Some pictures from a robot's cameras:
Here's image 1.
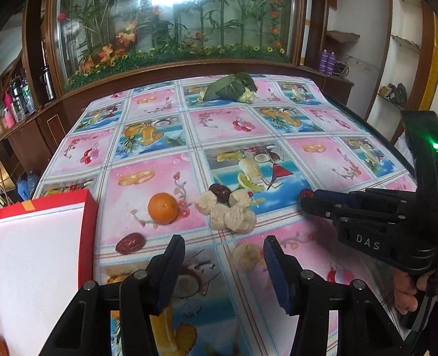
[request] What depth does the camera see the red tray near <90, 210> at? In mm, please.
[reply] 170
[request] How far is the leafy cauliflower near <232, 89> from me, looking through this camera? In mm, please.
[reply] 407
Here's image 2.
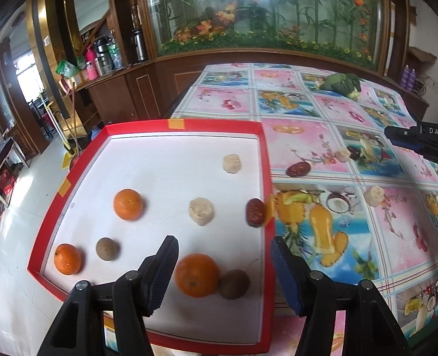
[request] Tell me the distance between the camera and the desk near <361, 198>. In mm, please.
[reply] 183
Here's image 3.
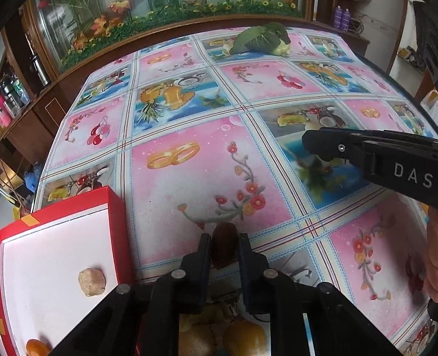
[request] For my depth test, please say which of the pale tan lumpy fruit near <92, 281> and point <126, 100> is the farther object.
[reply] point <126, 100>
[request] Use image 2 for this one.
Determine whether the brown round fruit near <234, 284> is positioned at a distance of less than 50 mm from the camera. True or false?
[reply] False
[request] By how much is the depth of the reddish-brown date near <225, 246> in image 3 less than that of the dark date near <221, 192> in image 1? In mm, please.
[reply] 86
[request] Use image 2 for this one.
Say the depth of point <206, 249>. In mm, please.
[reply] 157
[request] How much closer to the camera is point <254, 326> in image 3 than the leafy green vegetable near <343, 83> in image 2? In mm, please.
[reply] 290
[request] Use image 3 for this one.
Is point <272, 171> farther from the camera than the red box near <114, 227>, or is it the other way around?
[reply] point <272, 171>
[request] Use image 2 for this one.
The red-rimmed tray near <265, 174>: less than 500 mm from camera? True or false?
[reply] True
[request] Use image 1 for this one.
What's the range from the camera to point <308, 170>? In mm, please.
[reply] 250
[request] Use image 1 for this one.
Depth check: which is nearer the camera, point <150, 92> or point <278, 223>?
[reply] point <278, 223>
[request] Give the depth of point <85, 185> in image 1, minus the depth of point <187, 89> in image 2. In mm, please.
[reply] -199
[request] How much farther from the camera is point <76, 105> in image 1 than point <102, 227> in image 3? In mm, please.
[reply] 810
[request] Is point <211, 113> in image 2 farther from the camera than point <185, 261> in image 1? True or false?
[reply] True
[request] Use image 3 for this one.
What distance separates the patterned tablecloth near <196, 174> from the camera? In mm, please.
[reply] 161
